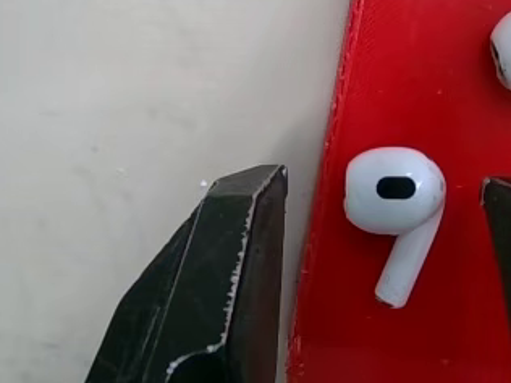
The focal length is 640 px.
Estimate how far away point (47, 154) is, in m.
0.115
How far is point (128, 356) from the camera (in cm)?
6.3
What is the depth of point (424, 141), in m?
0.113
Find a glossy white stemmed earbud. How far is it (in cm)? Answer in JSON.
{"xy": [393, 185], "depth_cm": 10.5}
